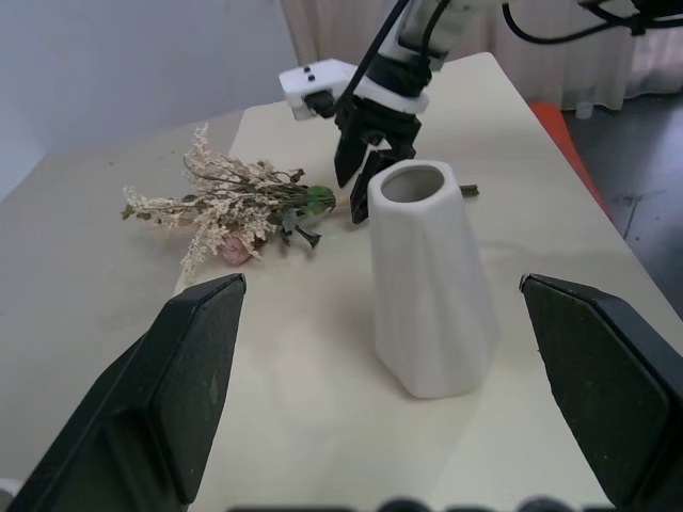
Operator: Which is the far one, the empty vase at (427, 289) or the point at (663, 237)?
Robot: The point at (663, 237)
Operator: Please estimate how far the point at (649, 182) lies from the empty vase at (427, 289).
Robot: Approximately 1.232 m
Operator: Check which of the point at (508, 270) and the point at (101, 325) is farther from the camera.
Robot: The point at (101, 325)
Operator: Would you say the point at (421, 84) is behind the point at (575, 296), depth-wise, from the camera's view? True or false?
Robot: True
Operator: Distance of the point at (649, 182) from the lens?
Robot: Approximately 1.142 m
